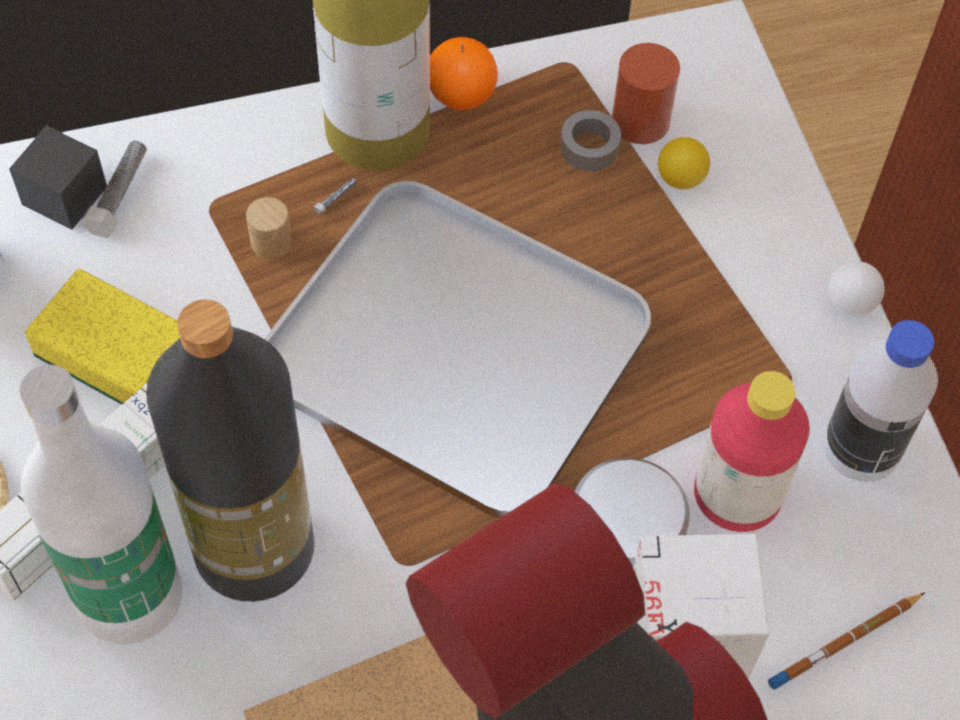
The tray at (458, 346) appears at a camera distance of 1.34 meters.
From the viewpoint of this photo, the bottle at (751, 453) is 1.17 meters away.
The bolt at (333, 197) lies at a distance from the bottle at (751, 453) of about 0.43 meters.
Seen from the camera, the bolt at (333, 197) lies at a depth of 1.40 meters.
Comparing the spot at (462, 368) with the spot at (654, 674), the nearer to the camera is the spot at (654, 674).
Measured from the camera, the closer of the spot at (421, 118) and the spot at (325, 678) is the spot at (325, 678).
The Euclidean distance from the tray at (458, 346) to the spot at (509, 407) measures 0.07 meters.
The spot at (509, 407) sits 1.31 meters from the camera.
